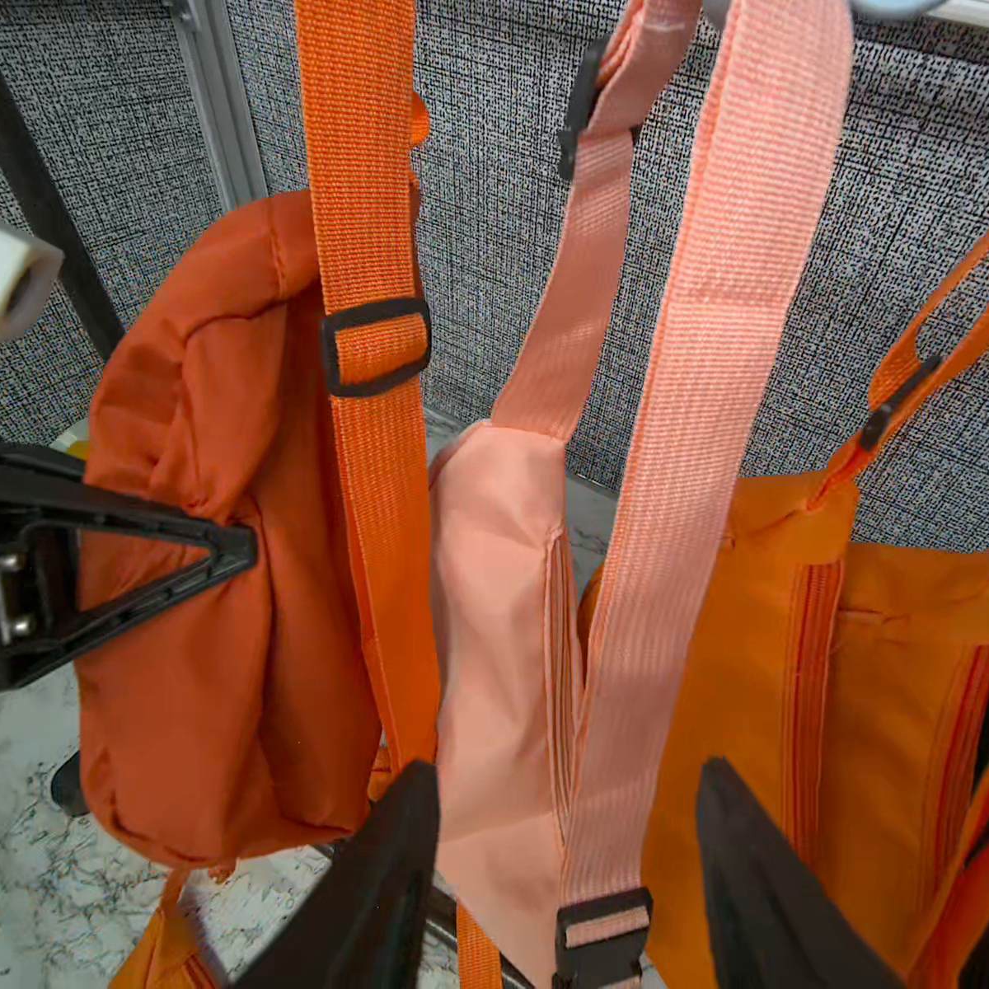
**Question:** Would pulling the orange bag seen at x=846, y=644 to the left bring it closer to the centre of the photo?
**Answer:** Yes.

**Question:** Which half, top or bottom, does the orange bag seen at x=846, y=644 occupy after the frame is given a three-quarter turn anticlockwise?
**Answer:** Bottom.

